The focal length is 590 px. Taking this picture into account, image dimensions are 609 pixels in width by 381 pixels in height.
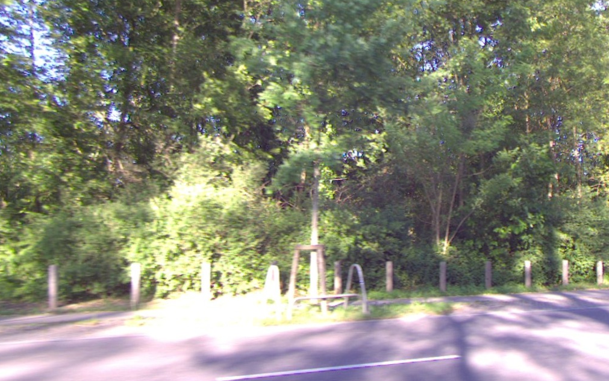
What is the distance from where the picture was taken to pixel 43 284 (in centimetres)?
1307

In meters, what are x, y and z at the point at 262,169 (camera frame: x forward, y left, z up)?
(16.31, 1.14, 0.55)

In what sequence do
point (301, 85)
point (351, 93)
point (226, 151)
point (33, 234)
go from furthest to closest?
point (226, 151)
point (33, 234)
point (351, 93)
point (301, 85)

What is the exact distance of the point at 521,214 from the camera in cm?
1833

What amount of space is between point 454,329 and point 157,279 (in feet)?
25.7

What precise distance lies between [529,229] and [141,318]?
13.1m

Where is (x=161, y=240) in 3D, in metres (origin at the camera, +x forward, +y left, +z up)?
(13.71, 3.28, -1.12)

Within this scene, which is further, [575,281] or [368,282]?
[575,281]

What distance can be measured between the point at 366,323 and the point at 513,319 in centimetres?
280

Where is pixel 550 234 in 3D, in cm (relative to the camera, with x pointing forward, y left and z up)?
(1857, -783, -134)

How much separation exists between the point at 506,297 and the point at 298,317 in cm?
613

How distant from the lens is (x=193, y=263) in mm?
13996

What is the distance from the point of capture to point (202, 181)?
15.6 metres

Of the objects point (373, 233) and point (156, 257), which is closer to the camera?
point (156, 257)

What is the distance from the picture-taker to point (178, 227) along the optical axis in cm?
1410

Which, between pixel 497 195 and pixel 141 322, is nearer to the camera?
pixel 141 322

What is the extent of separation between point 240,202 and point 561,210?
40.3 feet

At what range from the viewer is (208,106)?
17568 millimetres

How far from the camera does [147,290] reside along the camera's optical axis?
14.0 metres

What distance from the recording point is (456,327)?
29.8 feet

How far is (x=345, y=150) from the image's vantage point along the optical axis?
1107cm

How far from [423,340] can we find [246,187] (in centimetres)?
897

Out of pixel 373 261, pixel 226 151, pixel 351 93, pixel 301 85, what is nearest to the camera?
pixel 301 85
